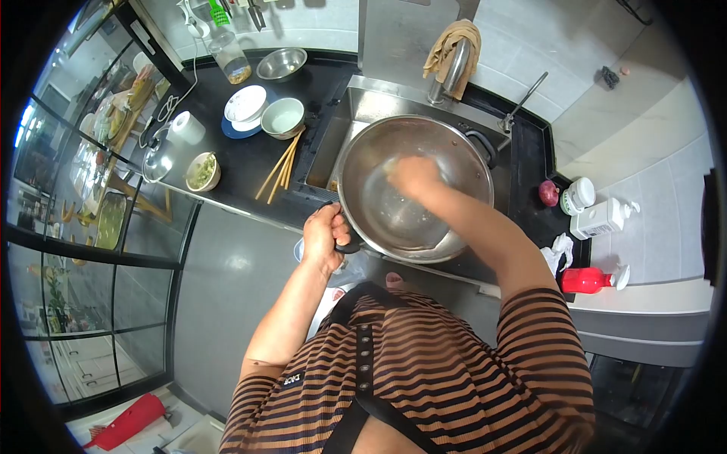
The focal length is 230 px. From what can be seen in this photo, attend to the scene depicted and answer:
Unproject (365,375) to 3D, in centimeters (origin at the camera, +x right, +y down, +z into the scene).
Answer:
(0.2, 15.5, 21.2)

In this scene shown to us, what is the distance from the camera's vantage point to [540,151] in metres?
0.603

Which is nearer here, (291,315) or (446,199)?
(291,315)

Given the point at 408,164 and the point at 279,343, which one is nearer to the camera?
the point at 279,343

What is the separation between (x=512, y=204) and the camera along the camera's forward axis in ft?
1.842

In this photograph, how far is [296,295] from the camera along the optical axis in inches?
12.11

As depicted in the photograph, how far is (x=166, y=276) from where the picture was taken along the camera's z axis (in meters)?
1.184

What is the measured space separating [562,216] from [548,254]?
17.2 centimetres

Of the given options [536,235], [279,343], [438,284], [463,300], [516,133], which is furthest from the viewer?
[438,284]

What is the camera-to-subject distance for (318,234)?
320 mm

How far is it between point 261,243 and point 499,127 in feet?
4.513

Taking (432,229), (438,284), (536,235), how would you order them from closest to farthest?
1. (432,229)
2. (536,235)
3. (438,284)

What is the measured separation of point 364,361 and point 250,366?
17.4 centimetres

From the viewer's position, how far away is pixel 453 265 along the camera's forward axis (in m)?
0.545

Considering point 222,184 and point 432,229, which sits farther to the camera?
point 222,184

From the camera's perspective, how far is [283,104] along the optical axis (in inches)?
21.48

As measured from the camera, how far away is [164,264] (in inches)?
47.35

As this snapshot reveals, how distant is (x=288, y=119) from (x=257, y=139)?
11.5 cm

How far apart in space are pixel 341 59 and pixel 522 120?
0.640m

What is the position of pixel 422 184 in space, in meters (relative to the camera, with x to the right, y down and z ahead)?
(0.095, -0.072, 0.372)

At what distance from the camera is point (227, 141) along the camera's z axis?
23.51 inches

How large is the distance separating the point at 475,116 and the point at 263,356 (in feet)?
2.644

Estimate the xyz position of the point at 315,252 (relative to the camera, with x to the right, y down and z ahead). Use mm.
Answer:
(-67, 33, 317)
